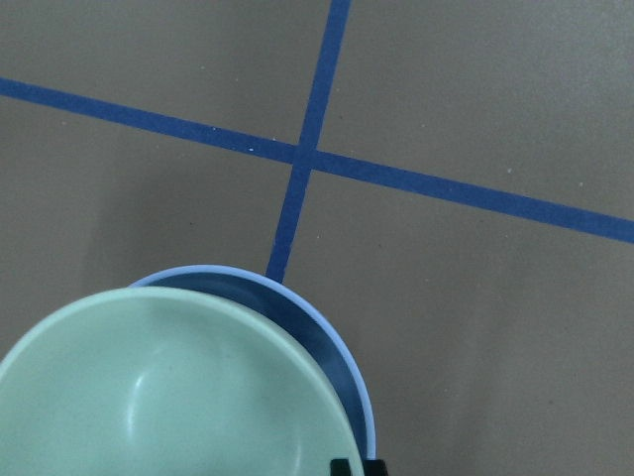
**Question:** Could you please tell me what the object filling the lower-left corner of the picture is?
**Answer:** It is a smooth, rounded, pale mint-green object that looks like a cup or bowl.

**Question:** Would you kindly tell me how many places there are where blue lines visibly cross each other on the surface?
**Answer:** There is one place where the blue lines visibly cross.

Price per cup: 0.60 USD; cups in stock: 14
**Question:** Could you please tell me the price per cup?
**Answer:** The price per cup is 0.60 USD.

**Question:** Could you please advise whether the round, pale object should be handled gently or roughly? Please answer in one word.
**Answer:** Gently.

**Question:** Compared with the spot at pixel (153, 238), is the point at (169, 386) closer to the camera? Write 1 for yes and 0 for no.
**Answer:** 1

